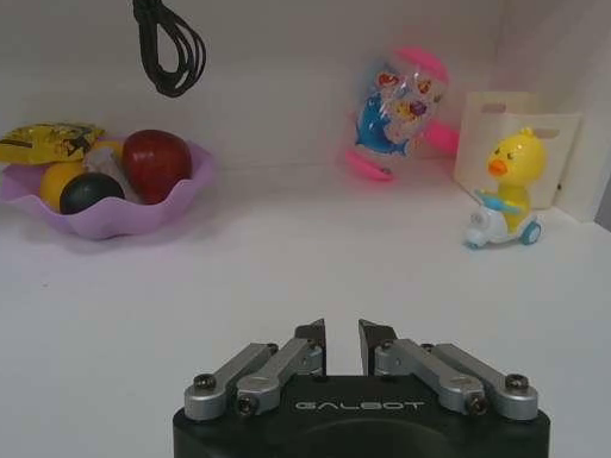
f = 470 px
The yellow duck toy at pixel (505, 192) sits 46.7 cm from the camera.
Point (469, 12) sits 63.2 cm from the camera.
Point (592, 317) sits 38.6 cm from the camera.
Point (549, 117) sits 50.3 cm from the camera.
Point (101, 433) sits 28.3 cm from the camera.
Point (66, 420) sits 29.1 cm from the camera.
